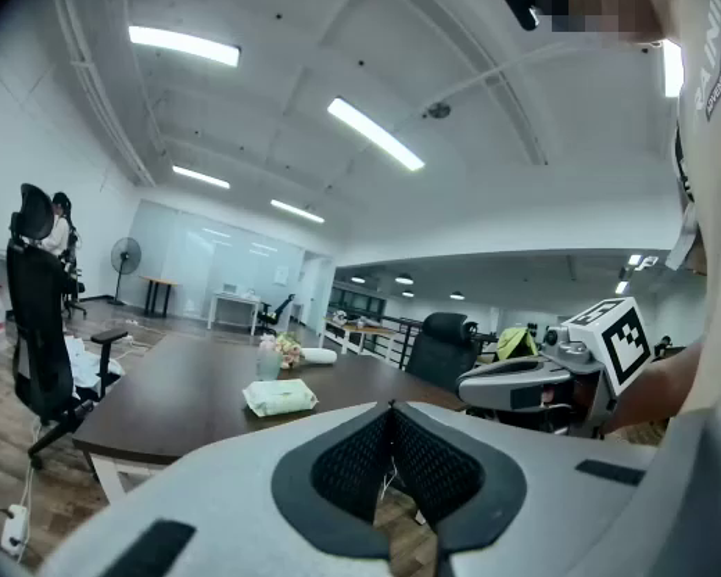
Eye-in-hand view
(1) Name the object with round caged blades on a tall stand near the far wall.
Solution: It is a standing electric fan.
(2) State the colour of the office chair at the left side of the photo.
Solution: The office chair on the left is black.
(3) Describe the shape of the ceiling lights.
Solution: Long, thin rectangles
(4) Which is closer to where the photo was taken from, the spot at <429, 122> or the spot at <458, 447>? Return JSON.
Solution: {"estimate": "spot at <458, 447>"}
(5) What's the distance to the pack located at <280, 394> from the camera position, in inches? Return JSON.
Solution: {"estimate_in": 19.8}
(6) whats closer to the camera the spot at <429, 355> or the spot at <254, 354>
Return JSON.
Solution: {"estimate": "spot at <254, 354>"}
